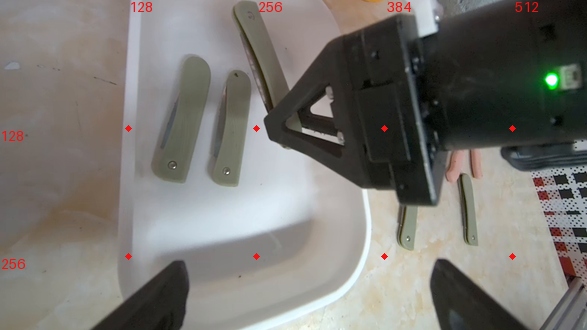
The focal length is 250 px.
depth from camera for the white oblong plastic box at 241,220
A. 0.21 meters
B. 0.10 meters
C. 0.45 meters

A

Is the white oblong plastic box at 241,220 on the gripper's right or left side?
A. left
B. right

A

